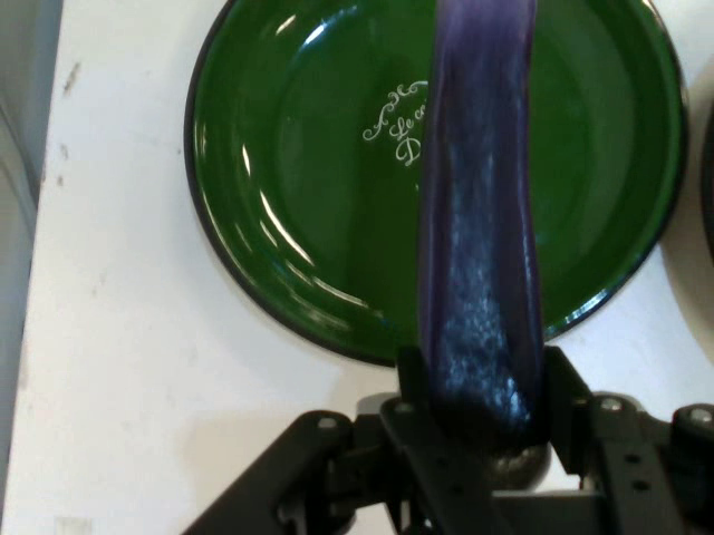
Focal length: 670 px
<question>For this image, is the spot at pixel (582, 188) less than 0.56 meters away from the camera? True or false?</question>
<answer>true</answer>
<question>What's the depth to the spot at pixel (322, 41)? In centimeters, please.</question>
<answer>34.1 centimeters</answer>
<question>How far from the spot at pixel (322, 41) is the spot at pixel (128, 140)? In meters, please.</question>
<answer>0.112 meters</answer>
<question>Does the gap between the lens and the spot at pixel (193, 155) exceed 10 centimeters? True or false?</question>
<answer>true</answer>
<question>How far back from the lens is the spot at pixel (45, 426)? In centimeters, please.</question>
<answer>33.3 centimeters</answer>
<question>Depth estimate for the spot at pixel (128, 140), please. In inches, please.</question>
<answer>13.8 inches</answer>
